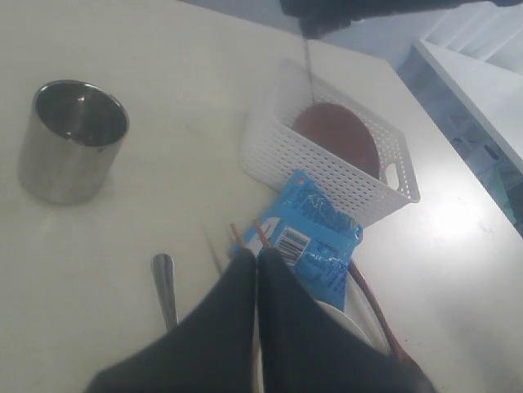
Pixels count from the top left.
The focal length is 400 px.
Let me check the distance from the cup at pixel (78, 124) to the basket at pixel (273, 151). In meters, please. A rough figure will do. 0.20 m
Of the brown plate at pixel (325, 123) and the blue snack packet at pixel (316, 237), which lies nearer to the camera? The blue snack packet
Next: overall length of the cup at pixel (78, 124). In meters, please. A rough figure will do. 0.10 m
